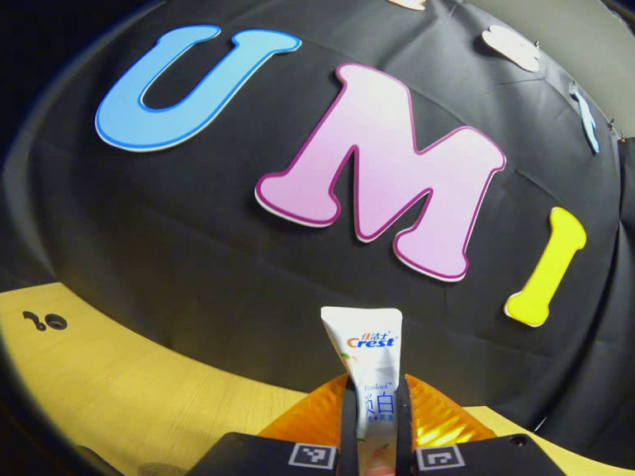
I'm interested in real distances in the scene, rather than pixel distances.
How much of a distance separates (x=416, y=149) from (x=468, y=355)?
17.42 inches

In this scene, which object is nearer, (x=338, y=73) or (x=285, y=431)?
(x=285, y=431)

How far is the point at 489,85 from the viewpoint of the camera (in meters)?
0.36

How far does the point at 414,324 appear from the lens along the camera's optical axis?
1.267ft

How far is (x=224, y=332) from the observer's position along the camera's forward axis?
383mm

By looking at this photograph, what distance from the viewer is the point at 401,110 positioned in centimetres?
35.0

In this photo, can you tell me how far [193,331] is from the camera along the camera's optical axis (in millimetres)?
381

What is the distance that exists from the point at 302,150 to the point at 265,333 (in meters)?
0.31

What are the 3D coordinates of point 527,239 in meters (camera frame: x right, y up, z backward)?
(0.391, 0.006, -0.384)

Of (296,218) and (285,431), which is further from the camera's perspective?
(296,218)

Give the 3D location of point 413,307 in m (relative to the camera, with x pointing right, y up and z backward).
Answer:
(0.148, -0.124, -0.382)

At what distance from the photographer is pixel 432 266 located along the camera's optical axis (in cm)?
37.4

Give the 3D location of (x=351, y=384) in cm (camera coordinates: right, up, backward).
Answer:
(1.3, -8.2, -11.2)

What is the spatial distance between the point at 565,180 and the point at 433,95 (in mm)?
375

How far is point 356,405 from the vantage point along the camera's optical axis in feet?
0.31

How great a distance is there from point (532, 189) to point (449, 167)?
0.672 feet

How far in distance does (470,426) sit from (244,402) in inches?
15.38

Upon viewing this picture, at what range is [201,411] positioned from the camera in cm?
27.0

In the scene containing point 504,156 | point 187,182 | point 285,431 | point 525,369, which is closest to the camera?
point 285,431

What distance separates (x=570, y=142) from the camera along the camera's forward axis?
373mm

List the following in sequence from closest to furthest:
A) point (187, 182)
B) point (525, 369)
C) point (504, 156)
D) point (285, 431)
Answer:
point (285, 431), point (187, 182), point (504, 156), point (525, 369)

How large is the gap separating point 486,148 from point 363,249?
0.30 meters
